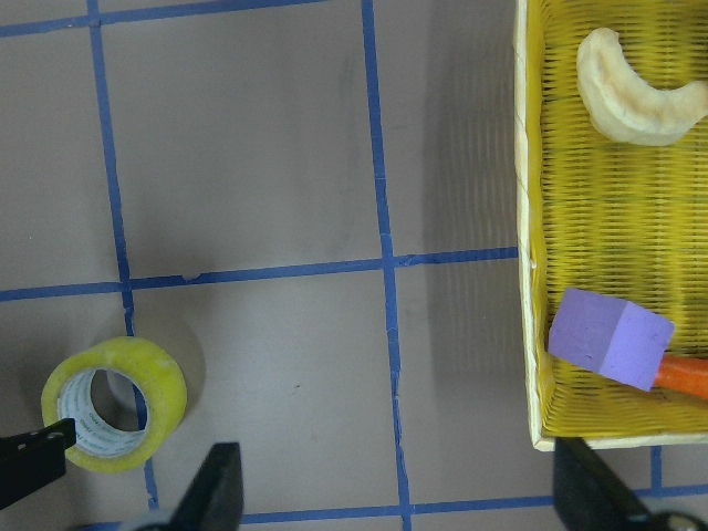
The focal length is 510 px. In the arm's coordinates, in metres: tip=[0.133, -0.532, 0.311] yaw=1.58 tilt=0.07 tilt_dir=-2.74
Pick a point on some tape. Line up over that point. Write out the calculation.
Tape: pixel (106, 448)
Where the gripper would land: (382, 316)
Gap right in the image ≈ -0.250 m
Gap up in the image ≈ -0.110 m
Image right, in the arm's axes = (cos(yaw), sin(yaw)) = (cos(1.58), sin(1.58)) = (-0.009, 1.000)
Image up, in the arm's axes = (-sin(yaw), cos(yaw)) = (-1.000, -0.009)
Move = gap right * image right + gap up * image up = -0.250 * (-0.009, 1.000) + (-0.110) * (-1.000, -0.009) = (0.112, -0.249) m
New position = tip + move = (0.133, -0.532) + (0.112, -0.249) = (0.245, -0.781) m
Length of the move = sqrt(0.112^2 + (-0.249)^2) = 0.273 m
Lined up before the move (within 0.02 m)? 0.273 >= 0.02, so no
